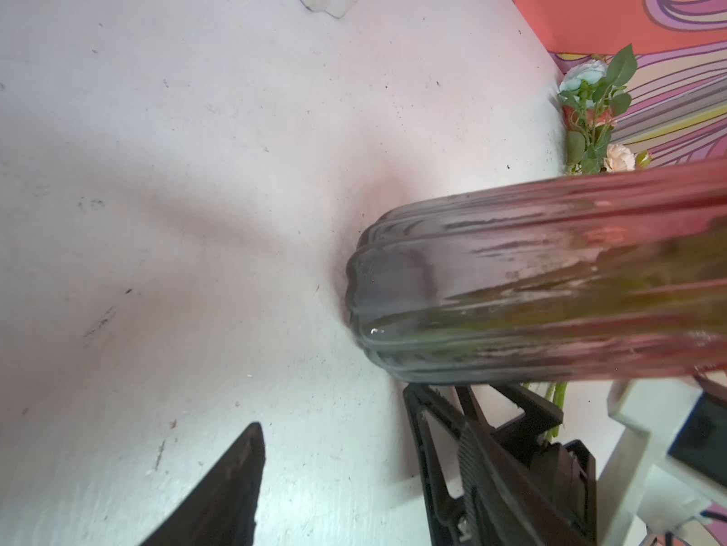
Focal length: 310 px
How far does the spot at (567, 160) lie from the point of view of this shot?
about 48.1cm
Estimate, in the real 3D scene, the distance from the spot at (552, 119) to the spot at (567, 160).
about 6.6cm
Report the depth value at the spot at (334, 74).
about 20.2cm
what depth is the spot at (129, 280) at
about 12.4cm
